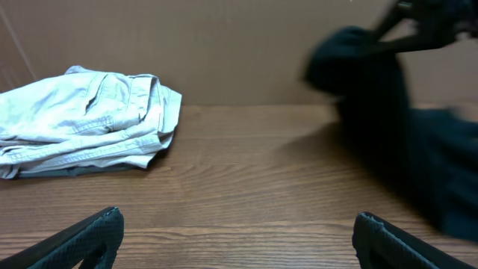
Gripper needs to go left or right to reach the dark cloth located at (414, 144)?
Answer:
To reach the dark cloth located at (414, 144), the hand has to go right.
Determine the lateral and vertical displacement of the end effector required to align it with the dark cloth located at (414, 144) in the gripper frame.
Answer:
The alignment correction needed for the dark cloth located at (414, 144) in gripper coordinates is 22.2cm to the right and 7.3cm down.
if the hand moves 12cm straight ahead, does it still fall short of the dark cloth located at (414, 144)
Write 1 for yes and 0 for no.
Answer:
1
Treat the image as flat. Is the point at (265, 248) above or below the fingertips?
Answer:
The point at (265, 248) appears below the fingertips in the image.
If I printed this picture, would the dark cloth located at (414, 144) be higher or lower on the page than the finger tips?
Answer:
In the picture, the dark cloth located at (414, 144) appears higher than the finger tips.
